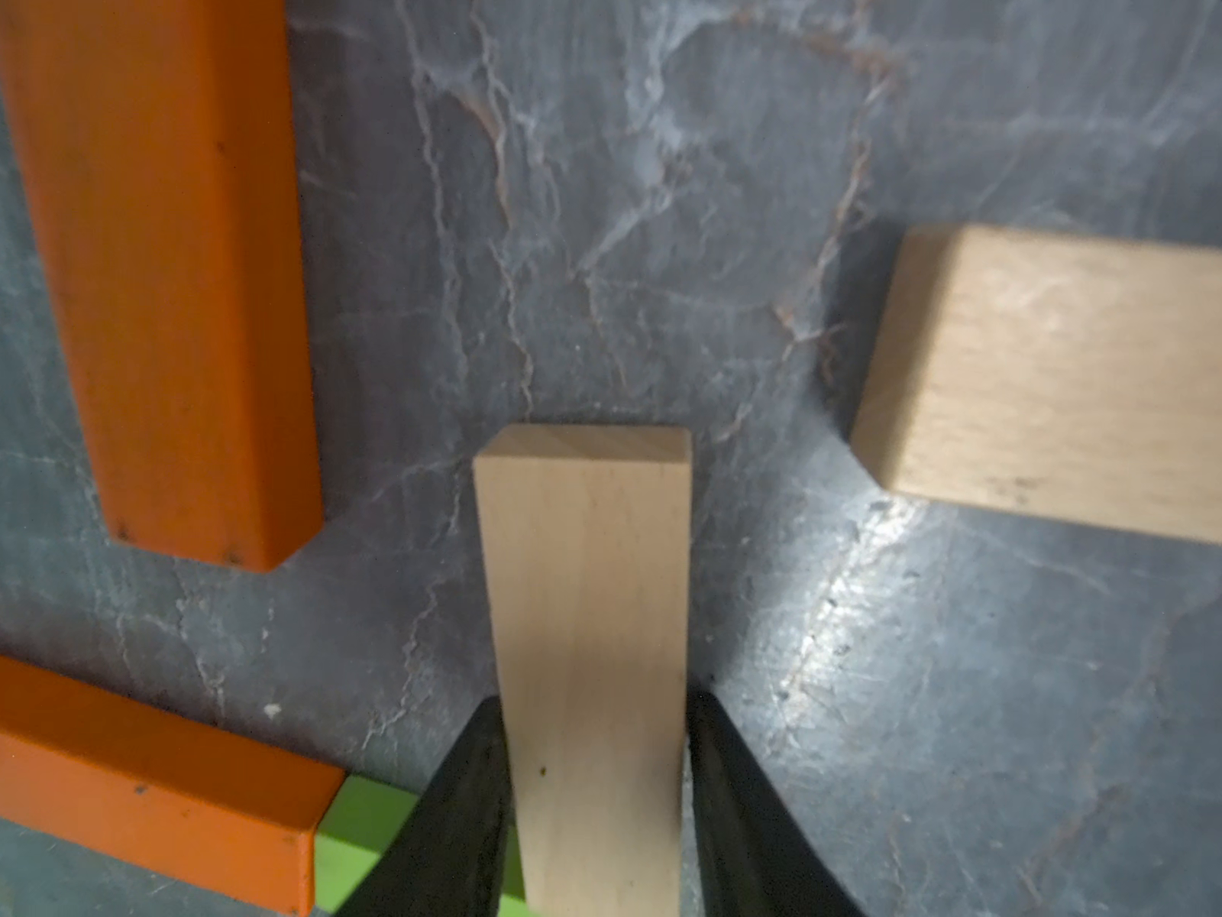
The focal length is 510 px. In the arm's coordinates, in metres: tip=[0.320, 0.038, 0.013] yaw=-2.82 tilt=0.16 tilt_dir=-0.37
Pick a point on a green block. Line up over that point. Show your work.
Green block: at (358, 830)
Where the gripper would land: (606, 736)
Offset right in the image ≈ -0.053 m
Offset up in the image ≈ -0.029 m
Image right, in the arm's axes = (cos(yaw), sin(yaw)) = (cos(-2.82), sin(-2.82)) = (-0.949, -0.316)
Image up, in the arm's axes = (-sin(yaw), cos(yaw)) = (0.316, -0.949)
Move = offset right × image right + offset up × image up = -0.053 × (-0.949, -0.316) + (-0.029) × (0.316, -0.949) = (0.041, 0.044) m
New position = tip + move = (0.320, 0.038) + (0.041, 0.044) = (0.361, 0.082) m
Length of the move = √(0.041² + 0.044²) = 0.060 m
Already lined up (within 0.02 m)? 0.060 ≥ 0.02, so no
